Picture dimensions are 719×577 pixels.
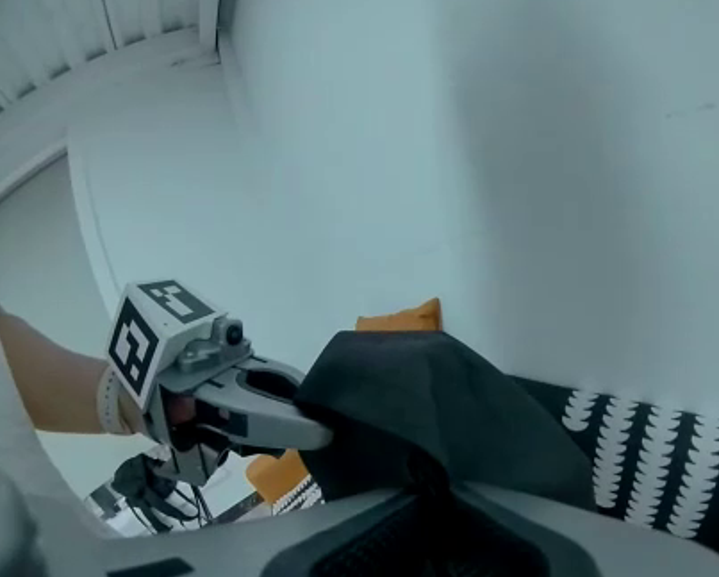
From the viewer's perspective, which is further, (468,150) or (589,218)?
(468,150)

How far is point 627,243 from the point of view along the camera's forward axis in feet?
0.718

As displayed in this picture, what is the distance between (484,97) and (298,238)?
105.3 centimetres

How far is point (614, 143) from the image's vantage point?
0.664ft

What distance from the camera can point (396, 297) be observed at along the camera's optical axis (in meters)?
0.752

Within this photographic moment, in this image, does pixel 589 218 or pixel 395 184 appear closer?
pixel 589 218

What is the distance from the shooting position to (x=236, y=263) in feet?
4.730

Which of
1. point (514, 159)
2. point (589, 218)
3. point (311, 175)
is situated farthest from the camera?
point (311, 175)

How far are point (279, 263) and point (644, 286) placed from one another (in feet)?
4.937

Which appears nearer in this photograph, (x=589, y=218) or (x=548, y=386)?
(x=589, y=218)

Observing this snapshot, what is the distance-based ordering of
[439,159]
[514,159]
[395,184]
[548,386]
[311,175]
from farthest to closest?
1. [311,175]
2. [395,184]
3. [439,159]
4. [548,386]
5. [514,159]

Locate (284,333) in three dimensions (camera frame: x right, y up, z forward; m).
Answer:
(-0.406, -0.229, 1.481)

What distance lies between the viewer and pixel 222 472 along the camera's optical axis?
52.24 inches

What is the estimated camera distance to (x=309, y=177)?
0.985m

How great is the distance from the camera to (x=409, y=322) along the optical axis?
0.627 meters

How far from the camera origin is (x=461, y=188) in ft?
1.446

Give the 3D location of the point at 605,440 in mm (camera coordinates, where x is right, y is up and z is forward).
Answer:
(344, -212, 239)

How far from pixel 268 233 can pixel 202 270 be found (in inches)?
15.08

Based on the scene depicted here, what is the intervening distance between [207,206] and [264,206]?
0.296 metres

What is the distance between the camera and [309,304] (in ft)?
5.009

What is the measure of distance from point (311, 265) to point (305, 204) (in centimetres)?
28.4

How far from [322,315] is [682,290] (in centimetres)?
137.6

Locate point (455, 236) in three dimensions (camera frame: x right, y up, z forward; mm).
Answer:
(177, 103, 493)
